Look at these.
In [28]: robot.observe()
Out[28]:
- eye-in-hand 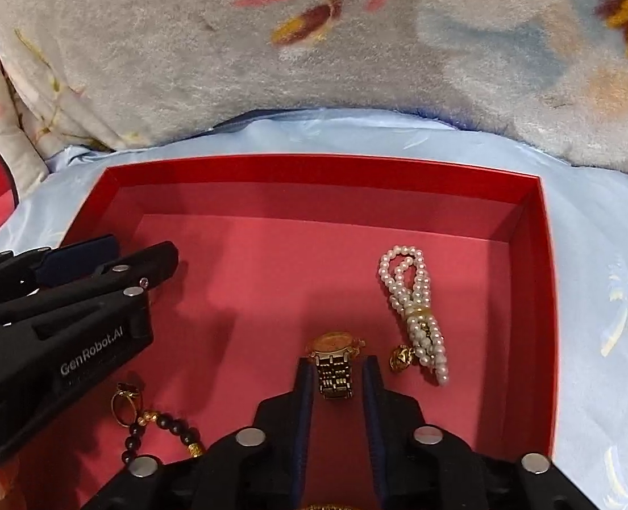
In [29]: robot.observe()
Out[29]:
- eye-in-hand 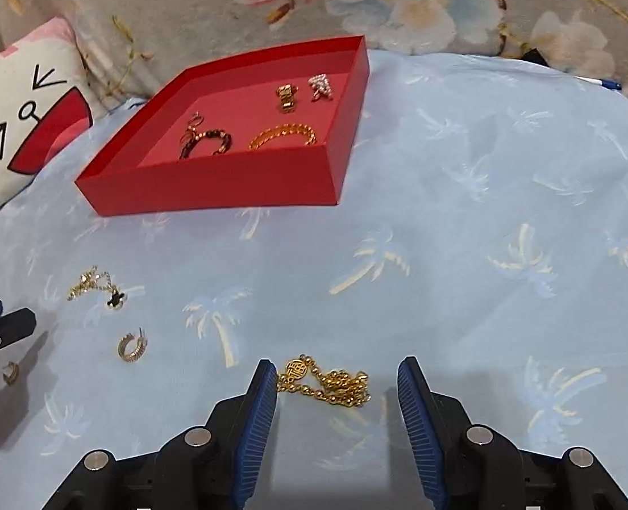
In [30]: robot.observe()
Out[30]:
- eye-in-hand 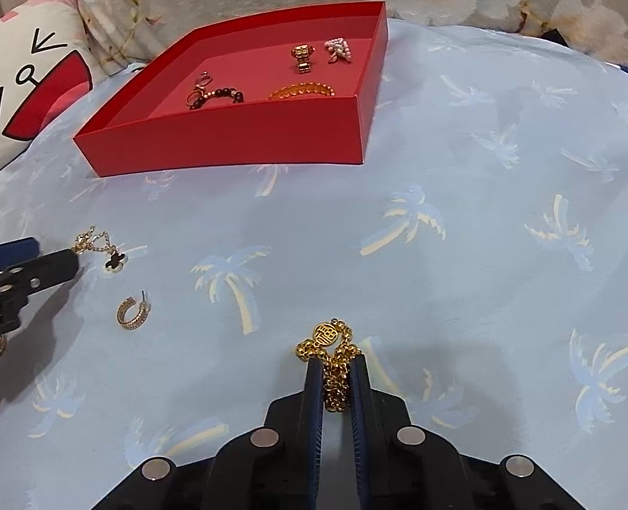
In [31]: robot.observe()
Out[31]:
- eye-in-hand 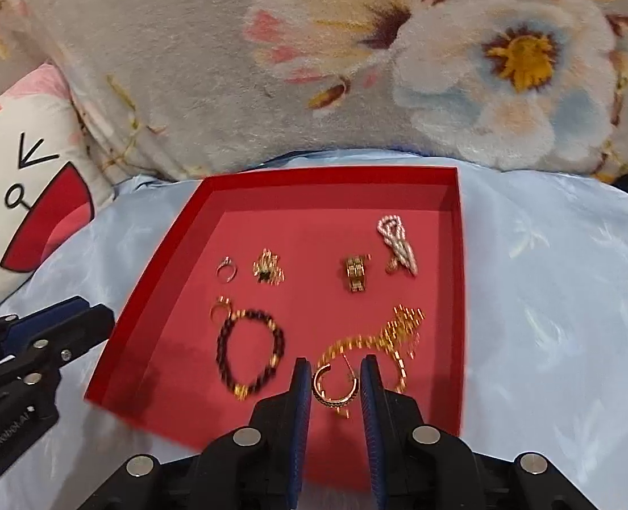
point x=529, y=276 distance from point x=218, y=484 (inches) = 10.1
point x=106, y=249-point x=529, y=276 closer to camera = point x=529, y=276
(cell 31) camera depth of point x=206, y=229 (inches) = 13.6
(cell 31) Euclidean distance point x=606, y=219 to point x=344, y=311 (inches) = 10.4
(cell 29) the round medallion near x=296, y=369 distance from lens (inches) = 6.0
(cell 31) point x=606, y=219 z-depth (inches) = 9.6
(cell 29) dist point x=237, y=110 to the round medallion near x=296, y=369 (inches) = 12.7
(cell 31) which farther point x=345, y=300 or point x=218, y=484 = point x=345, y=300
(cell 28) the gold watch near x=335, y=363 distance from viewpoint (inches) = 4.9
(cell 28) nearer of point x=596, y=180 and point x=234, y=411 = point x=234, y=411
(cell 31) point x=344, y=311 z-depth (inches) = 10.2
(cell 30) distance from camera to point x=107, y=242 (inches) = 8.1
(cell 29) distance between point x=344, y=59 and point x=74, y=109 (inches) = 19.2
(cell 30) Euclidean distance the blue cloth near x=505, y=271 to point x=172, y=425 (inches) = 6.3
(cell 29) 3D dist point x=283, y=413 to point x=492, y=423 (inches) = 3.5
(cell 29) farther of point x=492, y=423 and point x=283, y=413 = point x=283, y=413
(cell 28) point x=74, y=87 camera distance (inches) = 10.7
